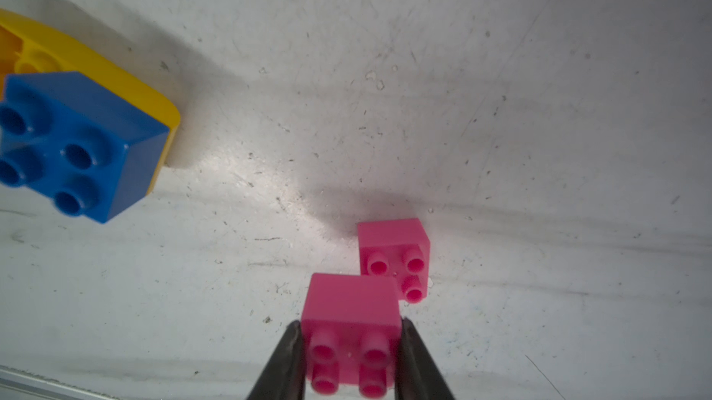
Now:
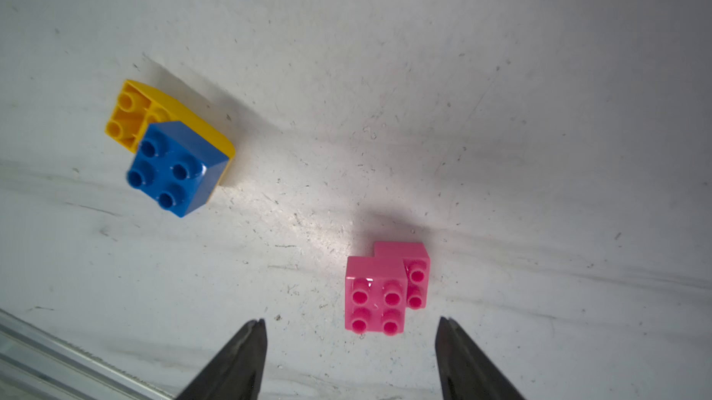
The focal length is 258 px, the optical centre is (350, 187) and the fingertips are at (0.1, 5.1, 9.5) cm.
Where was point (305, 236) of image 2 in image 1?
[292, 225]
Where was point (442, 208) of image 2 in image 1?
[469, 179]
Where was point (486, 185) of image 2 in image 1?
[528, 146]
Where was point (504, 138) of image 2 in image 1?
[558, 81]
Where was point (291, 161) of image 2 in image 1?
[265, 127]
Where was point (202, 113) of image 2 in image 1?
[120, 59]
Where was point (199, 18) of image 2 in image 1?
out of view
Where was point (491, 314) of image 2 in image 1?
[517, 296]
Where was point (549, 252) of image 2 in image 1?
[592, 224]
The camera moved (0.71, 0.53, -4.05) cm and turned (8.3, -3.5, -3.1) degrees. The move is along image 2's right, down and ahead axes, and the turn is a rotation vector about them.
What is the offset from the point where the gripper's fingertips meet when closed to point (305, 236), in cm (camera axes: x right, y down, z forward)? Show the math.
Match in image 1: (292, 225)
Lens distortion: small
With the camera's turn undone = (292, 225) rotated by (-8.3, 3.5, 3.1) degrees = (304, 261)
Disparity in y = 261 − 236 = 25 px
Pixels from centre = 261 − 187 = 74 px
Depth = (focal length × move down − pixels from centre × move ahead) ÷ disparity = (258 × 0.53 − 74 × (-4.05)) ÷ 25 = (136.74 − (-299.7)) ÷ 25 = 436.44 ÷ 25 = 17.5 cm
Right of the camera ≈ -3.1 cm
Down from the camera ≈ 3.1 cm
From the fingertips = (right, down, depth) − fingertips = (-3.1, 3.1, 17.5) − (0.1, 5.1, 9.5) = (-3.2, -2.0, 8.0) cm
Is that point where the fingertips would close? no
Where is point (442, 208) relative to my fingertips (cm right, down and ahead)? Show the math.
Match in image 1: (469, 179)
Lens distortion: small
With the camera's turn undone = (469, 179) rotated by (-8.3, 3.5, 3.1) degrees = (489, 224)
Disparity in x = 489 − 442 = 47 px
Pixels from centre = 489 − 350 = 139 px
Depth = (focal length × move right − pixels from centre × move ahead) ÷ disparity = (258 × 0.71 − 139 × (-4.05)) ÷ 47 = (183.18 − (-562.95)) ÷ 47 = 746.13 ÷ 47 = 15.9 cm
Right of the camera = (x − centre x) × depth ÷ focal length = (442 − 350) × 15.9 ÷ 258 = 5.7 cm
Down from the camera = (y − centre y) × depth ÷ focal length = (208 − 187) × 15.9 ÷ 258 = 1.3 cm
From the fingertips = (right, down, depth) − fingertips = (5.7, 1.3, 15.9) − (0.1, 5.1, 9.5) = (5.6, -3.8, 6.4) cm
Is that point where the fingertips would close? no
